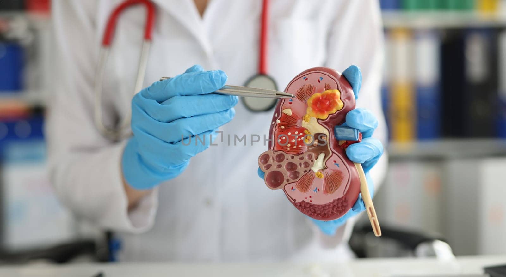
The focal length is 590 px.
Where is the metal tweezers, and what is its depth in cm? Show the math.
Location: (248, 91)
Edge pixels: (160, 80), (293, 96)
Size in pixels = sqrt((293 - 160)^2 + (96 - 80)^2) = 134 px
Real size: about 13.6 cm
Distance = focal length * real size / size in pixels = 590 * 13.6 / 134 = 59.9 cm
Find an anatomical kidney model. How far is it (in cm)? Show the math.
Location: (316, 147)
Edge pixels: (306, 70), (323, 219)
Size in pixels = sqrt((323 - 306)^2 + (219 - 70)^2) = 150 px
Real size: about 14.9 cm
Distance = focal length * real size / size in pixels = 590 * 14.9 / 150 = 58.6 cm
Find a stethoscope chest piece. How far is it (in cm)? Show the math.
Location: (259, 101)
Edge pixels: (256, 111), (264, 74)
Size in pixels = sqrt((264 - 256)^2 + (111 - 74)^2) = 38 px
Real size: about 4.2 cm
Distance = focal length * real size / size in pixels = 590 * 4.2 / 38 = 65.2 cm
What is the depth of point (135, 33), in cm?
77.6
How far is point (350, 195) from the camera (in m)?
0.575
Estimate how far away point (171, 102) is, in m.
0.643
